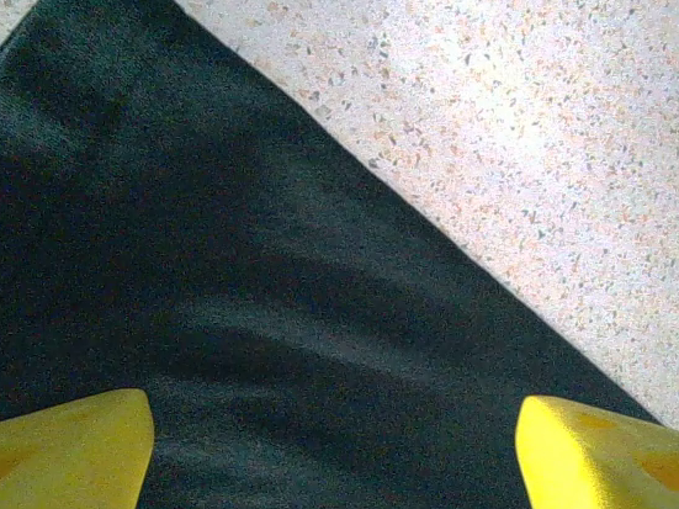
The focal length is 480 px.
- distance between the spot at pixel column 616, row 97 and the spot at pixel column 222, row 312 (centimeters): 20.9
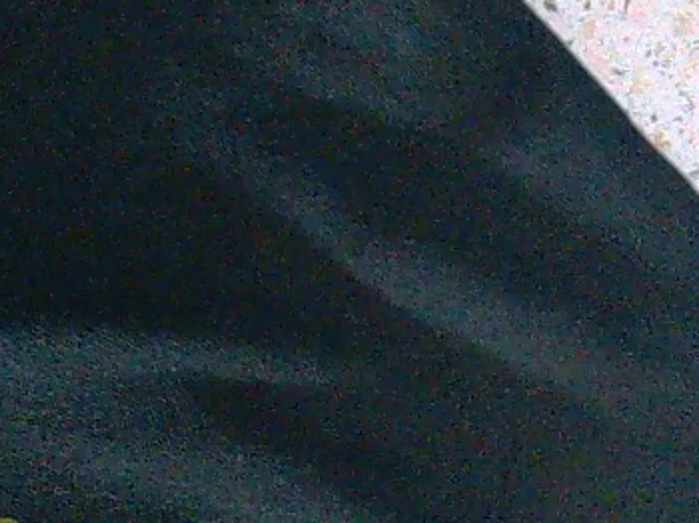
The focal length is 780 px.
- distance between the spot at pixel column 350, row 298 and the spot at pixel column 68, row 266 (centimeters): 4.8
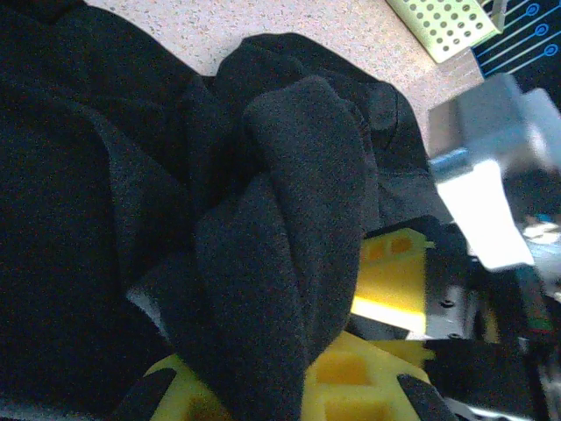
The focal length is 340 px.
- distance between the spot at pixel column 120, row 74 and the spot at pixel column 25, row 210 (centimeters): 9.0
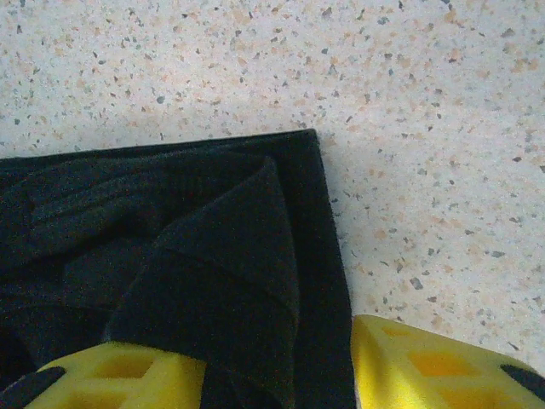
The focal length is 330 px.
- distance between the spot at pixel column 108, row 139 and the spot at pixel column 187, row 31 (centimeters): 5.6
